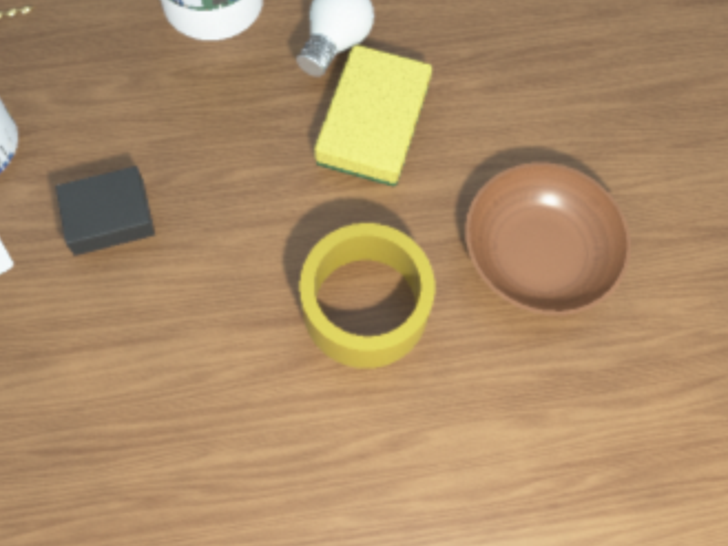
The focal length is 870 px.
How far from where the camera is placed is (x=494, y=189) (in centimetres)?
67.4

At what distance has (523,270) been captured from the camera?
0.673 m

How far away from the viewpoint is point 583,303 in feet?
2.109

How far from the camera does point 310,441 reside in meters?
0.628

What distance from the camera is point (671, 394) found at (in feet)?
2.118

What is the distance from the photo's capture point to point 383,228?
63.4cm

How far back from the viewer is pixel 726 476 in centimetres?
62.6
